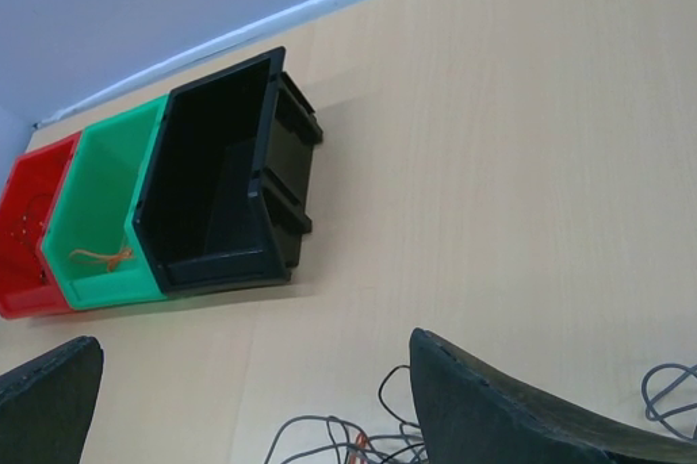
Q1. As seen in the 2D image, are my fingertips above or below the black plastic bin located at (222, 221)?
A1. below

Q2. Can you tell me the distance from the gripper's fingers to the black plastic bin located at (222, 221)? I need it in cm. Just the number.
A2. 34.0

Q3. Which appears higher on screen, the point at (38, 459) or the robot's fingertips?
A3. the robot's fingertips

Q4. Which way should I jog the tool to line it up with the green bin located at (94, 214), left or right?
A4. left

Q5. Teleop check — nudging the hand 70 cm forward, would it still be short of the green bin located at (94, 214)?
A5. no

